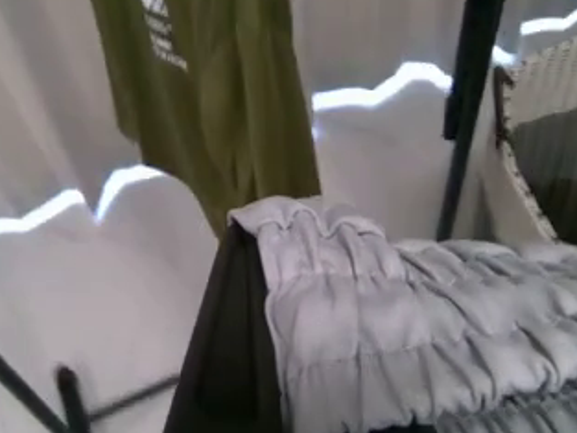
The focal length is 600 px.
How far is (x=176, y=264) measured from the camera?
1.324 metres

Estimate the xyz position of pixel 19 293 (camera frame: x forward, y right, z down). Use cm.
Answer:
(129.2, -61.2, 17.4)

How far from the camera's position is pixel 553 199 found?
1240 millimetres

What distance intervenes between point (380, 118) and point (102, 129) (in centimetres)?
70.6

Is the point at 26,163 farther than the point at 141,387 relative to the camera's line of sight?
Yes

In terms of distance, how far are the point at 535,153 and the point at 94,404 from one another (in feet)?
3.120

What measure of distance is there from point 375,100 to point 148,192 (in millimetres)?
644

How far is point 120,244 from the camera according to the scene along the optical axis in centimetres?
137.2

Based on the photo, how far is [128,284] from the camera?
4.251ft

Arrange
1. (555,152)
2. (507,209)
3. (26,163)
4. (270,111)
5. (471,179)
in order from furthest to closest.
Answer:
(26,163), (555,152), (471,179), (507,209), (270,111)

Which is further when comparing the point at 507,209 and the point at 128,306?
the point at 128,306

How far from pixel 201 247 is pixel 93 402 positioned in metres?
0.416

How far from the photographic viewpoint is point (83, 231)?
4.607 ft

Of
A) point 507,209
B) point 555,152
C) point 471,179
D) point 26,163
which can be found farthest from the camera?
point 26,163

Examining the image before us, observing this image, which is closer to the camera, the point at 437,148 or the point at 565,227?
the point at 565,227

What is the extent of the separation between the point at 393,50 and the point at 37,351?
3.735 feet

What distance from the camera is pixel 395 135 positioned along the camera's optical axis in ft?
5.114

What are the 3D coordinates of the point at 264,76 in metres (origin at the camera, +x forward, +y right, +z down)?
(0.384, -0.017, -0.088)

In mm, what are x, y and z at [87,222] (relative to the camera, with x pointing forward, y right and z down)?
(1420, -493, 12)

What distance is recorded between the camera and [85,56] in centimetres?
125.3

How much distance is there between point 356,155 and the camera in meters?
1.520

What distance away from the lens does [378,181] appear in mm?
1464

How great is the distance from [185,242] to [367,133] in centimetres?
55.0
